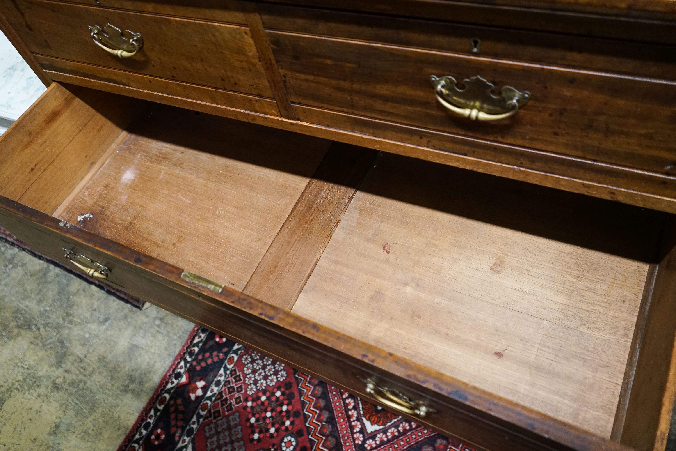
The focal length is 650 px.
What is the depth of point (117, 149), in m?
1.292
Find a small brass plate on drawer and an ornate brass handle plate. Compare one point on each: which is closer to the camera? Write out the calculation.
Small brass plate on drawer: pixel (201, 281), depth ≈ 88.4 cm
Ornate brass handle plate: pixel (478, 98), depth ≈ 73.5 cm
Compare the depths: 73.5 < 88.4
Closer: ornate brass handle plate
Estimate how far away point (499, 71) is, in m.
0.706
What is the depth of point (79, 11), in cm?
94.2
